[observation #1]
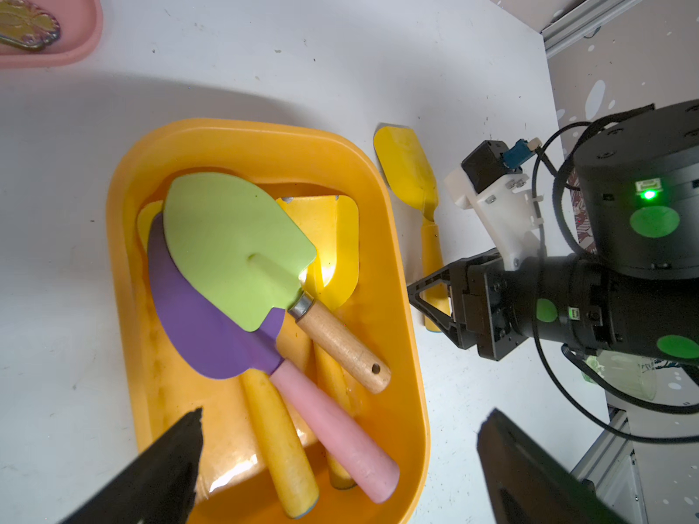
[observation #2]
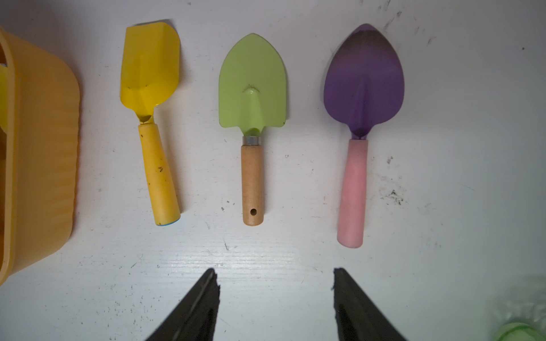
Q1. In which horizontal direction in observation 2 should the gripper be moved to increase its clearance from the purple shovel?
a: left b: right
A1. a

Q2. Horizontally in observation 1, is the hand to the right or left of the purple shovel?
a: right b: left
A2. a

